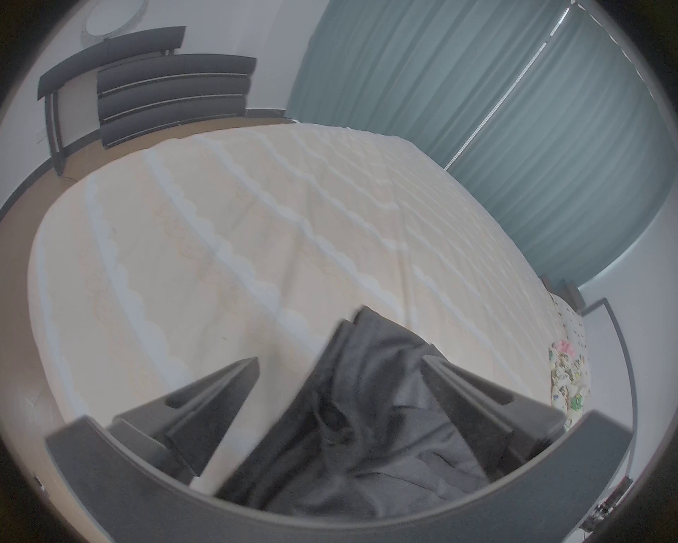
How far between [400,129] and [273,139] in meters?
1.429

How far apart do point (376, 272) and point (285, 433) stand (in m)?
0.157

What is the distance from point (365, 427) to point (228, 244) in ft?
0.547

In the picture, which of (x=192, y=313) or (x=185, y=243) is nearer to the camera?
(x=192, y=313)

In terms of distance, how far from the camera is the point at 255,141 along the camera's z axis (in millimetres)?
229

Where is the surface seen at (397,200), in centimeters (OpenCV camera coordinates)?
(10.6, -12.7, 30.8)

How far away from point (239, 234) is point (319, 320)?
0.326ft

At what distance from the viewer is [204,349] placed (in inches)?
3.58

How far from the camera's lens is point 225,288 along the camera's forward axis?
116 millimetres

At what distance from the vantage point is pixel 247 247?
14.1cm

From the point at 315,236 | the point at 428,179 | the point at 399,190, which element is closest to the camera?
the point at 315,236

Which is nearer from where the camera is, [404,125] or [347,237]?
[347,237]

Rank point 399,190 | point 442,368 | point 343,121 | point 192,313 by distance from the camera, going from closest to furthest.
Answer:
point 442,368
point 192,313
point 399,190
point 343,121

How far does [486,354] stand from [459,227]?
319 millimetres

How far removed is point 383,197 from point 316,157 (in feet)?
0.438

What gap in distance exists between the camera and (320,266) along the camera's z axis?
0.163 m

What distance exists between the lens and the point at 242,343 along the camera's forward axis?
103 millimetres

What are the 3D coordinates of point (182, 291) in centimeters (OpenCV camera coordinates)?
(-10.6, 1.4, 10.1)

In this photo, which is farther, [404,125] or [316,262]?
[404,125]

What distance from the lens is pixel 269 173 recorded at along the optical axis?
20.8 cm

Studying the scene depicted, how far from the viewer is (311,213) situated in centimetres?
19.8

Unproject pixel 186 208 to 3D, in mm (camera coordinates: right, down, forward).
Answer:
(-139, -57, 133)

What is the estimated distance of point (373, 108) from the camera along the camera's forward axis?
118.5 cm
